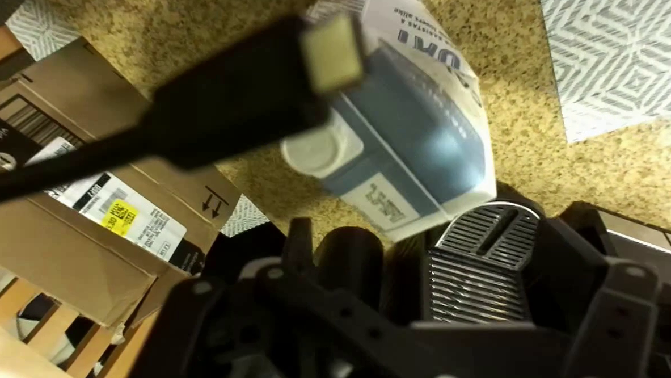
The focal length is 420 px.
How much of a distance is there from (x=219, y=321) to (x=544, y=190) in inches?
15.35

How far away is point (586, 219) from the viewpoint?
388 millimetres

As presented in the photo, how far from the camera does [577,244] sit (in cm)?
13.2

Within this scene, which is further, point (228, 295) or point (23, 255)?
point (23, 255)

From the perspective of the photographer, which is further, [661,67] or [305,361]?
[661,67]

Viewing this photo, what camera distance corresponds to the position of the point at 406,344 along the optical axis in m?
0.079

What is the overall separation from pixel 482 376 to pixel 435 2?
0.969ft

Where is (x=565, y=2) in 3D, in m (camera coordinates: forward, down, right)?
(0.300, -0.136, 0.167)

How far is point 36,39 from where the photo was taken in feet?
1.944

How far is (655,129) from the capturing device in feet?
1.157

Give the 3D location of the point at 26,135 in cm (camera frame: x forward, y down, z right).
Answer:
(38.7, -4.8, -28.1)

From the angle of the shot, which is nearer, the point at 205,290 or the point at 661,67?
the point at 205,290

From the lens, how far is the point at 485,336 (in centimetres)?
9.3

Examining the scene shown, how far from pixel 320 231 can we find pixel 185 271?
15.4 cm

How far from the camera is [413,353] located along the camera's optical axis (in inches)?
3.00

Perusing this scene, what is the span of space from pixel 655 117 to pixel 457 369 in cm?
38.0

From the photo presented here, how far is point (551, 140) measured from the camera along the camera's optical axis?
0.374m

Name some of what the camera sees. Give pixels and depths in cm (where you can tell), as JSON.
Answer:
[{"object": "metal plug", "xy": [333, 52]}, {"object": "drip tray", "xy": [490, 239], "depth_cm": 38.5}, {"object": "round white cap", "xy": [314, 149]}]
